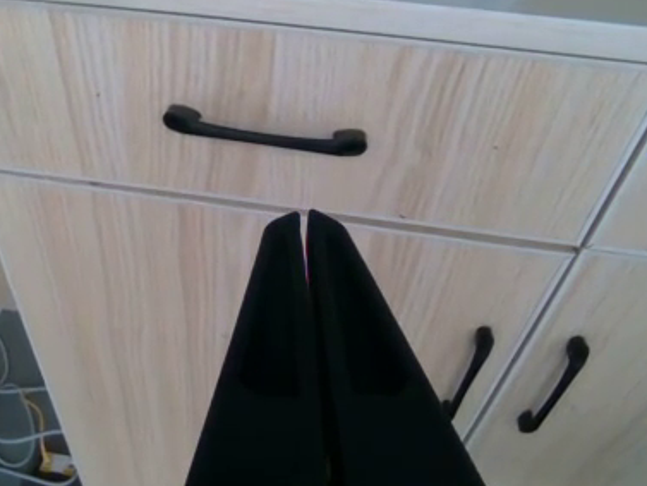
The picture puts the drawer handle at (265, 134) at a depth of 32.8 cm.
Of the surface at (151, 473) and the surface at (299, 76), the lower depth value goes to the surface at (299, 76).
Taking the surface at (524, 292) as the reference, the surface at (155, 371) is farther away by 10.8 cm.
